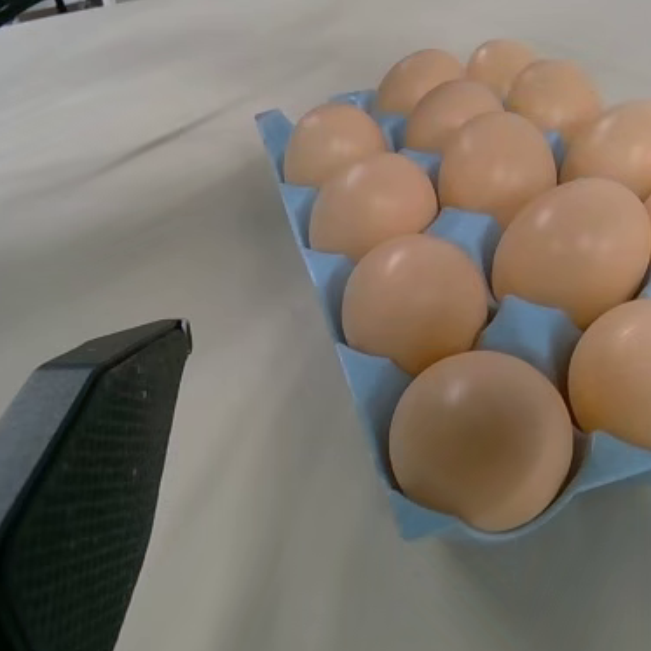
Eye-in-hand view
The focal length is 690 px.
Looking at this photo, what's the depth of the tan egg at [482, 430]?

0.14 m

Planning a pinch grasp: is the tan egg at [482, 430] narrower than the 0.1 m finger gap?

yes

